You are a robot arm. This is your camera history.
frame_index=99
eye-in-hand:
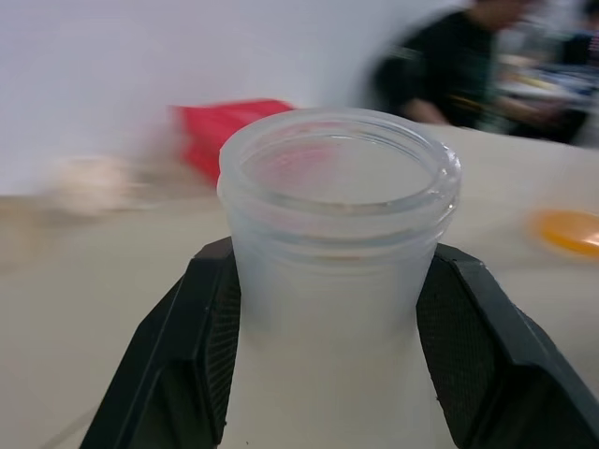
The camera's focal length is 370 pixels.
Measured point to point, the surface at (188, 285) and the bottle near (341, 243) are 1.2 in apart.
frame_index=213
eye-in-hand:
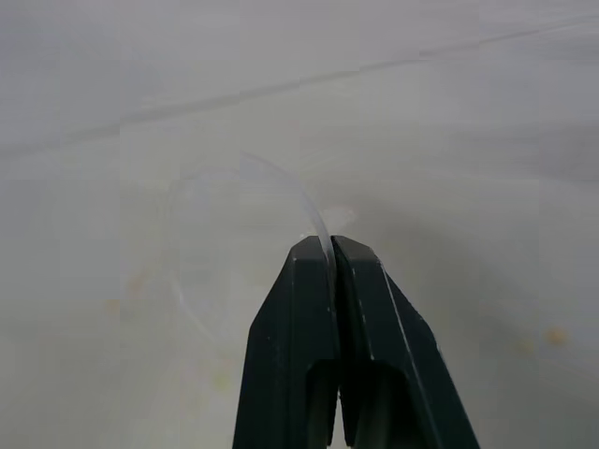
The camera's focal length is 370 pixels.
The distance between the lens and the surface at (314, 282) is 2.7 in.
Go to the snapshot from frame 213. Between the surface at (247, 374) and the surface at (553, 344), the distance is 6.8 in.
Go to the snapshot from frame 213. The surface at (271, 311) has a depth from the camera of 2.6 in.
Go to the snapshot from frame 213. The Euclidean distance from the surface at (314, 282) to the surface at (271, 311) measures 0.4 in.
